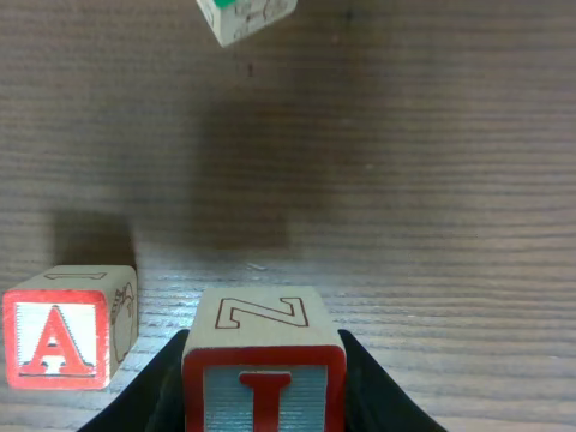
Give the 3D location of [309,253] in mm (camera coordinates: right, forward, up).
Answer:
(7, 143, -14)

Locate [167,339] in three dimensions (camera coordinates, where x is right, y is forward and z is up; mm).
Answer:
(-45, 142, -46)

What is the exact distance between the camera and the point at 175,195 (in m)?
0.136

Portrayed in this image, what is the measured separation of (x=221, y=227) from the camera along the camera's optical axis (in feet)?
0.455

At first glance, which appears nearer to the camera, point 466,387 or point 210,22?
point 210,22

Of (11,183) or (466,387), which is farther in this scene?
(466,387)

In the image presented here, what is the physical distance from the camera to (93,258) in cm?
13.5

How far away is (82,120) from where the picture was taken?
129mm

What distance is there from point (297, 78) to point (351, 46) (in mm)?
22

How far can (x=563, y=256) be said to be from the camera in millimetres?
154

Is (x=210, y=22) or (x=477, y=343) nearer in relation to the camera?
(x=210, y=22)

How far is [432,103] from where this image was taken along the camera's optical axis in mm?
142

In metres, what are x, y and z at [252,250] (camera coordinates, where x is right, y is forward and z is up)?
(-0.013, 0.141, -0.012)

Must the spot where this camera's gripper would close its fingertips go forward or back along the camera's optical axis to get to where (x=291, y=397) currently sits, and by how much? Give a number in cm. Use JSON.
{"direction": "back", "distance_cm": 2.3}

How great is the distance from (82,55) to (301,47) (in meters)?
0.075

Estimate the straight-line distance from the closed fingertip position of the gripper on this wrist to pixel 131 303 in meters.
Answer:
0.058

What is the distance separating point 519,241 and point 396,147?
2.33 inches

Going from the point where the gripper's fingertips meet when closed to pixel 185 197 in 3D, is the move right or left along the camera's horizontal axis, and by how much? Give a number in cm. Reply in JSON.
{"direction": "left", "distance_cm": 2.8}

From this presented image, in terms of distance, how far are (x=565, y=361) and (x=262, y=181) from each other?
13.8 centimetres

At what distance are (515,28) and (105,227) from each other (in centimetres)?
16.1

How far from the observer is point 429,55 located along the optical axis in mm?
140

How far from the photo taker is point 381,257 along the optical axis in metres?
0.146

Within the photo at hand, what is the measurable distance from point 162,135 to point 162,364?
8.4 cm

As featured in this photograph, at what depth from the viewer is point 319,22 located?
0.441ft

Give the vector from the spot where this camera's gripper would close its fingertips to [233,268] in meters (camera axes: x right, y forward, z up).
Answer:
(-0.011, 0.046, 0.015)
